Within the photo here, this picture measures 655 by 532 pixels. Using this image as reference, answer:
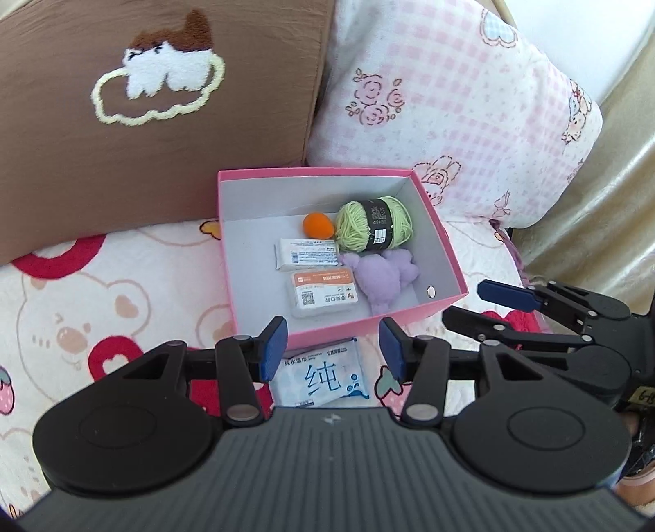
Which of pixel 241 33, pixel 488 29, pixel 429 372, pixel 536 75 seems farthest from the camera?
pixel 536 75

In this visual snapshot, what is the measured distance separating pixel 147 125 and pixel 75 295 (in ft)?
0.836

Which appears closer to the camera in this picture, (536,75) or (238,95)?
(238,95)

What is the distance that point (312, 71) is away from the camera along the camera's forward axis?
31.5 cm

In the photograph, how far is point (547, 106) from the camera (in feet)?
1.286

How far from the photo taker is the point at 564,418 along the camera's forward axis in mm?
49

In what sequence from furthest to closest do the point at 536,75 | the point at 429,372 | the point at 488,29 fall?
the point at 536,75 → the point at 488,29 → the point at 429,372

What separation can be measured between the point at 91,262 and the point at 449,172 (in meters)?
0.586

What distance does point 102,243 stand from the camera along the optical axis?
361mm

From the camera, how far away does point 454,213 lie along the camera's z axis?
0.576m

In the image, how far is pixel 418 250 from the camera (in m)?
0.468

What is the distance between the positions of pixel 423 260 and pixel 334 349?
194 mm

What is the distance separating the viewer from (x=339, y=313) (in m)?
0.430

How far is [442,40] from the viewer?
0.298 metres

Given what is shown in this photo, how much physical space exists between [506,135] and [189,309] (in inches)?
22.39

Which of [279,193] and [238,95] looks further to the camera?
[279,193]

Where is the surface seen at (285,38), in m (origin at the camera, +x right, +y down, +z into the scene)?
(-0.050, -0.239, 0.278)

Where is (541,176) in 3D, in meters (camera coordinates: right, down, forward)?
(0.454, -0.163, 0.530)

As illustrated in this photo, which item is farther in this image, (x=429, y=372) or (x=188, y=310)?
(x=188, y=310)

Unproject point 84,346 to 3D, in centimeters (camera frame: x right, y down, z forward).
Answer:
(-32.3, 12.3, 29.1)

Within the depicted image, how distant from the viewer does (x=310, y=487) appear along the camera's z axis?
0.043 m

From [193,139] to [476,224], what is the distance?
573 mm

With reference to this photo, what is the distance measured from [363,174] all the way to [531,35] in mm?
517
